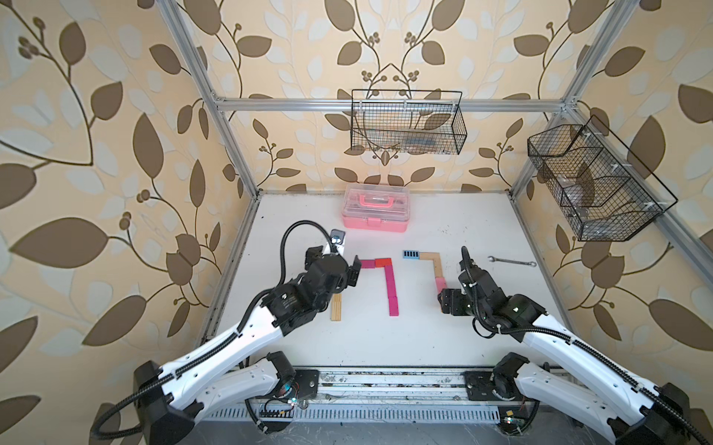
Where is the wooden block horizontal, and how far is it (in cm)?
(434, 256), 102.0 cm
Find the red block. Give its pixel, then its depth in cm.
(381, 263), 99.3 cm
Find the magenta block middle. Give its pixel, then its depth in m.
(390, 276), 0.970 m
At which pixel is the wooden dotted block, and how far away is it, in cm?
(438, 270), 98.0 cm
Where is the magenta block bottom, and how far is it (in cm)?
(394, 308), 88.9 cm
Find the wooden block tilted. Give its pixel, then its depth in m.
(336, 302), 0.898 m
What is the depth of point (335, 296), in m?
0.907
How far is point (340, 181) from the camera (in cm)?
122.0
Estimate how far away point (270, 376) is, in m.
0.618
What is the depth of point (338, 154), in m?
1.107
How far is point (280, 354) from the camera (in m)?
0.691
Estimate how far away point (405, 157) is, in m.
1.120
